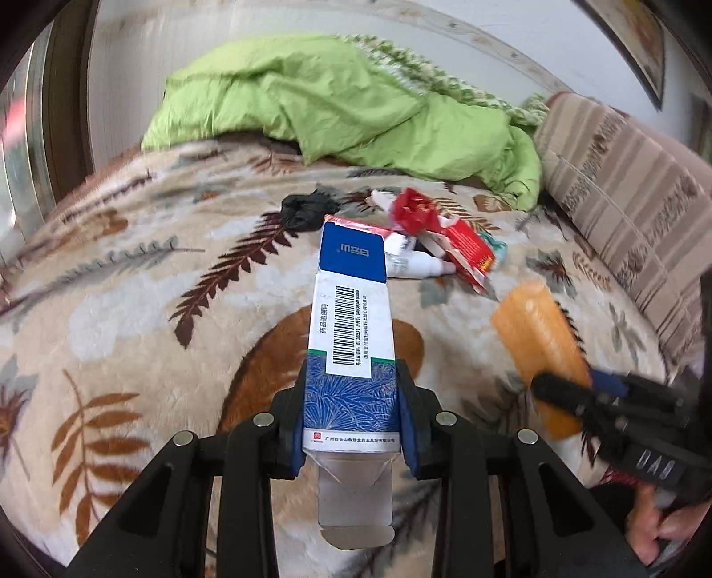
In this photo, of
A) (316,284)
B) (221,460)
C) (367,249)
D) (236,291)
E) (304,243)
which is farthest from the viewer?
(304,243)

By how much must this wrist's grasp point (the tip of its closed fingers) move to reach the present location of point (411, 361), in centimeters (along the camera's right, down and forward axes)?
(4.4, 1.5, 7.2)

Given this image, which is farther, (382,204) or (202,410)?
(382,204)

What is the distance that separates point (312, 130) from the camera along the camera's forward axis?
0.466m

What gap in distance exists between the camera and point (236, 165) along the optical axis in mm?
436

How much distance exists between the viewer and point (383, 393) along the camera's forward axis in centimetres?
9.4

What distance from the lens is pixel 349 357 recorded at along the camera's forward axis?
0.099m

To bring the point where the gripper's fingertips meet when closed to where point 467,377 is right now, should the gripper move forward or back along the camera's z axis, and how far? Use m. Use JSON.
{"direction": "forward", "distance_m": 0.067}

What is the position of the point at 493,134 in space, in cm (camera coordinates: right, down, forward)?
(37.0, -43.3, 56.8)

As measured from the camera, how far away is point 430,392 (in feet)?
0.309

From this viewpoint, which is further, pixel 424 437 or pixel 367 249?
pixel 367 249

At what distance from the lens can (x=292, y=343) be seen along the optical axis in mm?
193

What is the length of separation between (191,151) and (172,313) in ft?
1.582

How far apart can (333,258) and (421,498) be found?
0.145m

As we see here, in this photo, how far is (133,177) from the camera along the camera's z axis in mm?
369

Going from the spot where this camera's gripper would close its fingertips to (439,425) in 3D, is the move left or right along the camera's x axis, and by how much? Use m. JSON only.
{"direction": "right", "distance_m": 0.026}

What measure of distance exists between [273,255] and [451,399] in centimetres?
21.1

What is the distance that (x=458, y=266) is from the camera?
0.951 feet

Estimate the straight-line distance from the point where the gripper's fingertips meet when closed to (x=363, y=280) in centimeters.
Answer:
4.3

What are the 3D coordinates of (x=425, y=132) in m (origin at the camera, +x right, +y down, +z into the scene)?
(0.172, -0.401, 0.567)

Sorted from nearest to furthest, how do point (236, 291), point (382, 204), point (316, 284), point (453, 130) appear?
point (316, 284) → point (236, 291) → point (382, 204) → point (453, 130)

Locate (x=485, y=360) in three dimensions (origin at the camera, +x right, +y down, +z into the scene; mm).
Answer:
(113, 55, 215)

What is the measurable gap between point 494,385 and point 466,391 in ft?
0.100

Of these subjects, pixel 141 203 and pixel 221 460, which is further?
pixel 141 203

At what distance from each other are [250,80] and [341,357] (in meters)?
0.616

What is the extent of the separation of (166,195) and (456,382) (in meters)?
0.450

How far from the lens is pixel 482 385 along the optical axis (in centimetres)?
19.4
